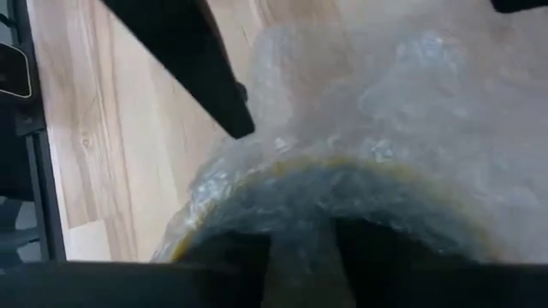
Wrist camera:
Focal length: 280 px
> how much do we translate the arm in the plane at right angles to the fingers to target the plastic bag seen at (x=398, y=93)
6.9 cm to the right; 3.0 cm up.
> how much further does the gripper need to advance to be level with the plastic bag seen at (x=398, y=93)
8.8 cm.
